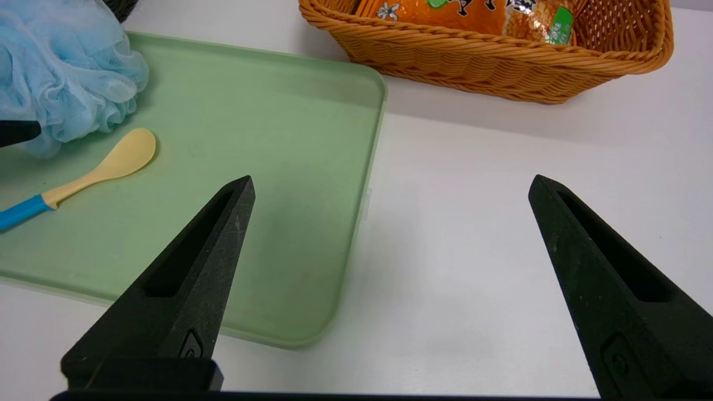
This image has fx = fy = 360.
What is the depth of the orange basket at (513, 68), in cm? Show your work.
True span ≈ 26.3 cm
Edge pixels: (345, 51), (672, 51)
Span in pixels = 672 − 345 = 327 px
Distance = focal length × true span / span in pixels = 360 × 26.3 / 327 = 29.0 cm
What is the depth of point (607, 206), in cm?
31.2
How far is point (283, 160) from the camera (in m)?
0.334
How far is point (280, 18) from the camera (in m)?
0.413
